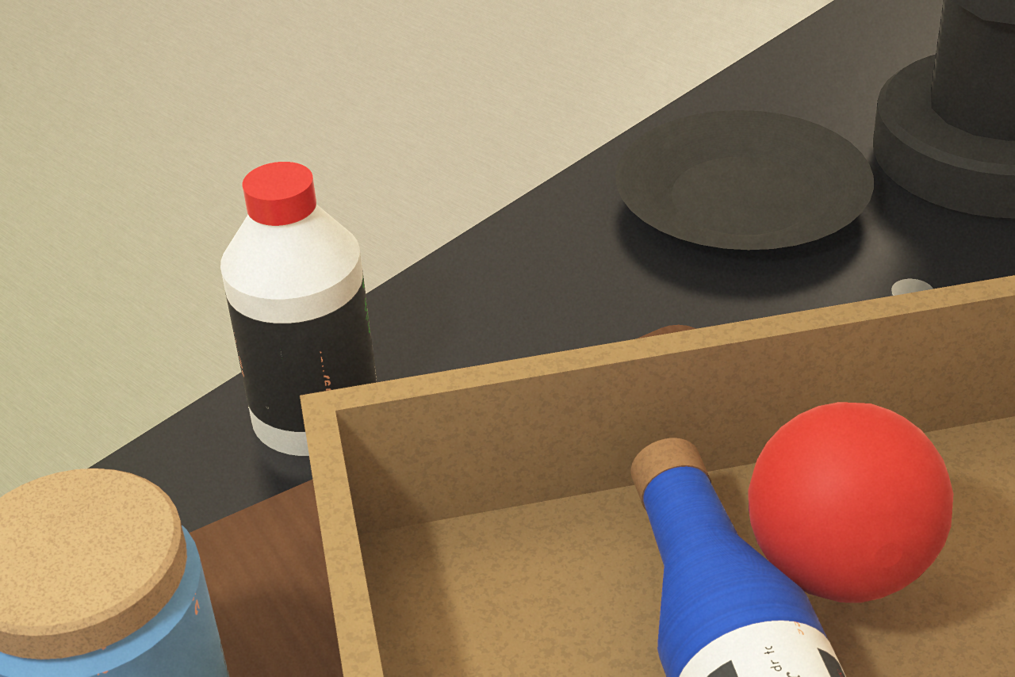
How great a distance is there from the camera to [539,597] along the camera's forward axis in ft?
2.097

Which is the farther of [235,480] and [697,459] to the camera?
[235,480]

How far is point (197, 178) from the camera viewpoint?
2432 mm

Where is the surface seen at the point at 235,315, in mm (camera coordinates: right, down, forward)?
(-120, -10, 682)

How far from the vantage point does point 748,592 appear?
0.557 metres

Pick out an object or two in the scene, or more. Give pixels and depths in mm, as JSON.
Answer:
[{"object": "plate", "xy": [744, 180], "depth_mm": 873}]

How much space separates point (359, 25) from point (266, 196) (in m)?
2.224

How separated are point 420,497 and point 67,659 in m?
0.212

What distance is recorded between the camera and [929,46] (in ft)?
3.251

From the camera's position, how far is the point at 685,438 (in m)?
0.677

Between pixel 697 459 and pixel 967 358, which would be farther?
pixel 967 358

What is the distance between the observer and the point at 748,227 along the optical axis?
837 millimetres

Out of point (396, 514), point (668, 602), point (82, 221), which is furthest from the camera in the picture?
point (82, 221)

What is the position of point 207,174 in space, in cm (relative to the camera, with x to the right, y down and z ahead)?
(-47.2, -25.9, 244.2)

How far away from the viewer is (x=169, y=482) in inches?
27.89

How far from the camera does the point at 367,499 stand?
2.167ft

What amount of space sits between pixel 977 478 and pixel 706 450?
11.9cm

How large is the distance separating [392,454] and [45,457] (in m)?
1.401
